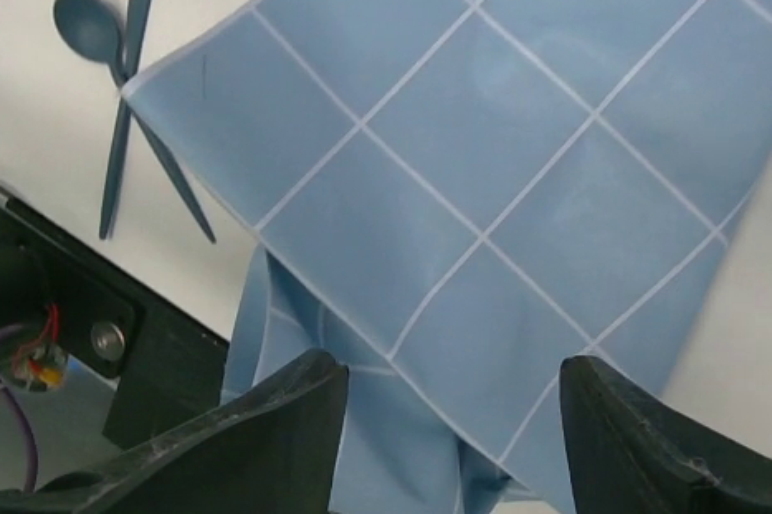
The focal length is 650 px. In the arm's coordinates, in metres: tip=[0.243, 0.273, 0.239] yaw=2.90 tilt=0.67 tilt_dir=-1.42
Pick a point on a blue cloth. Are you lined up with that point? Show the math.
Blue cloth: pixel (488, 129)
Spot straight below the gripper: (571, 221)
Error right in the picture ≈ -0.044 m
Error up in the picture ≈ 0.047 m
Picture right, in the arm's axes = (cos(yaw), sin(yaw)) = (cos(2.90), sin(2.90)) = (-0.971, 0.239)
Picture up, in the arm's axes = (-sin(yaw), cos(yaw)) = (-0.239, -0.971)
Move = error right × picture right + error up × picture up = -0.044 × (-0.971, 0.239) + 0.047 × (-0.239, -0.971) = (0.031, -0.056) m
Target = tip + move = (0.243, 0.273) + (0.031, -0.056) = (0.274, 0.217) m
Distance to move = √(0.031² + (-0.056)²) = 0.064 m
Lined up (within 0.02 m)? 0.064 ≥ 0.02, so no
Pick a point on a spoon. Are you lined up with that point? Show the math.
Spoon: pixel (88, 25)
Spot straight below the gripper: (571, 221)
Error right in the picture ≈ -0.313 m
Error up in the picture ≈ 0.108 m
Picture right, in the arm's axes = (cos(yaw), sin(yaw)) = (cos(2.90), sin(2.90)) = (-0.971, 0.239)
Picture up, in the arm's axes = (-sin(yaw), cos(yaw)) = (-0.239, -0.971)
Move = error right × picture right + error up × picture up = -0.313 × (-0.971, 0.239) + 0.108 × (-0.239, -0.971) = (0.278, -0.180) m
Target = tip + move = (0.243, 0.273) + (0.278, -0.180) = (0.521, 0.093) m
Distance to move = √(0.278² + (-0.180)²) = 0.331 m
Lined up (within 0.02 m)? 0.331 ≥ 0.02, so no
